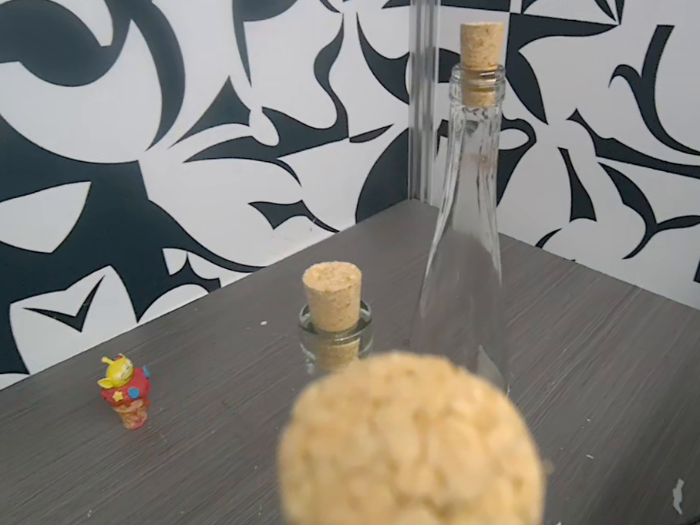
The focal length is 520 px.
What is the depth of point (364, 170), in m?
0.873
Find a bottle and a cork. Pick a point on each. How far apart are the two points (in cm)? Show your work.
Bottle: pixel (455, 297), depth ≈ 31.6 cm
Cork: pixel (331, 281), depth ≈ 19.3 cm
Gap in the image plane ≈ 6.5 cm
Depth gap = 31.6 - 19.3 = 12.3 cm
Straight-line distance = √(gap in the image plane² + depth gap²) = √(6.5² + 12.3²) = 13.9 cm
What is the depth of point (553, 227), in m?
0.825
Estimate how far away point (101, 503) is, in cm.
43.0
